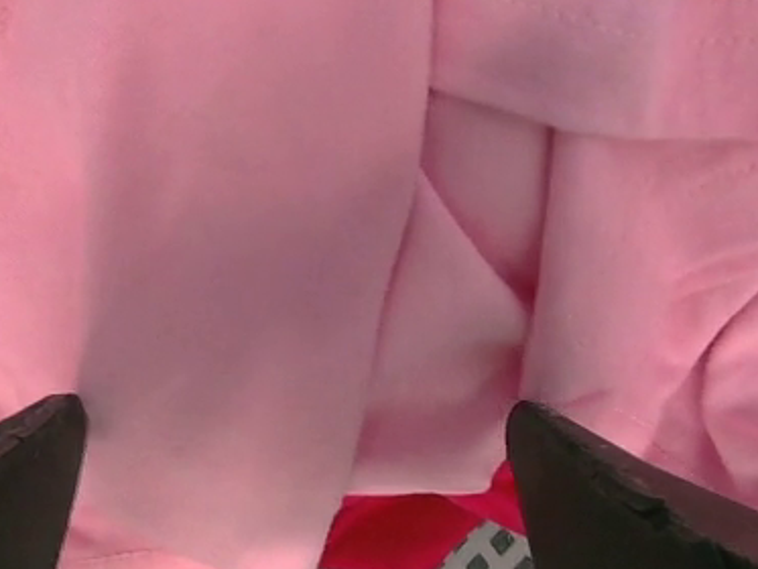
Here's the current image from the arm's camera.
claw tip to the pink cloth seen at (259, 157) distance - 0.050 m.
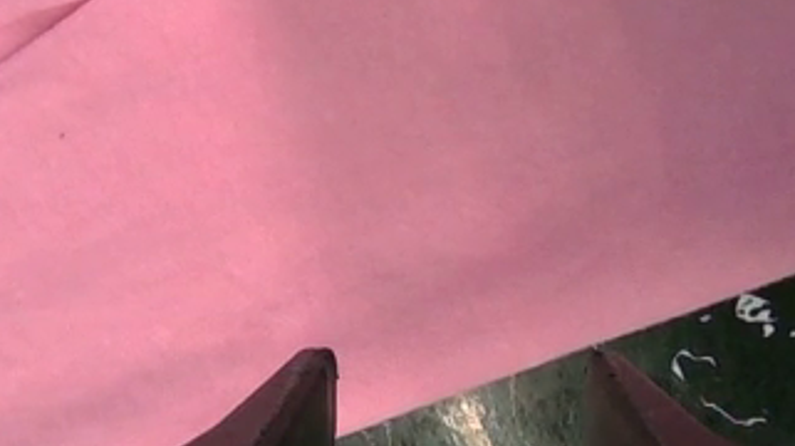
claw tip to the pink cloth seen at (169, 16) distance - 0.093 m.
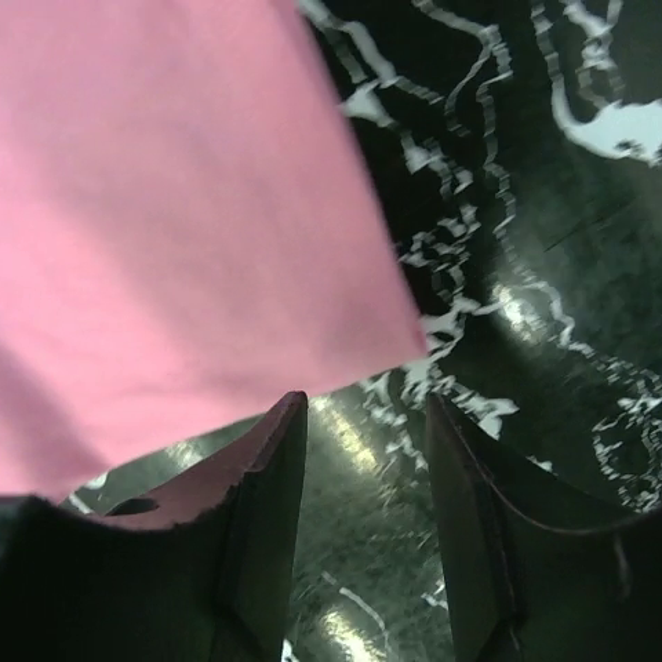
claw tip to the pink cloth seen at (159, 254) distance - 0.078 m.
